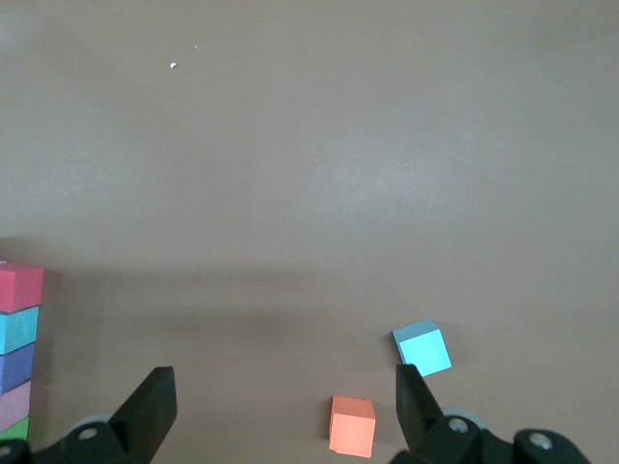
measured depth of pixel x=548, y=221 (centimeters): 57.6
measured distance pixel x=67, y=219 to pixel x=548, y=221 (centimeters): 76.5
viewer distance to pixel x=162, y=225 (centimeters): 59.7
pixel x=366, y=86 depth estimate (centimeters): 57.6
